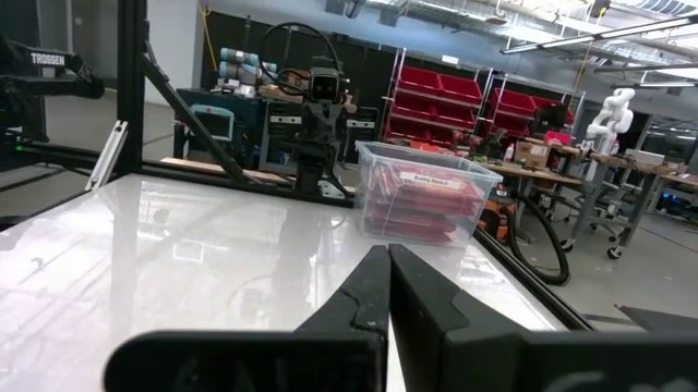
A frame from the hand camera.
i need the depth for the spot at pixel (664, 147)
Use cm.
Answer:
464.1 cm
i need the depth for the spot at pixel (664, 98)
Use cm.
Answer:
468.0 cm
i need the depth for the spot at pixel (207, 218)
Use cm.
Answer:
55.9 cm
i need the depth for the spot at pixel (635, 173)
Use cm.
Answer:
337.0 cm
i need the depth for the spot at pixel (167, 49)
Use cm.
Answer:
437.8 cm
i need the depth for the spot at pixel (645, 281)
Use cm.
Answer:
294.1 cm
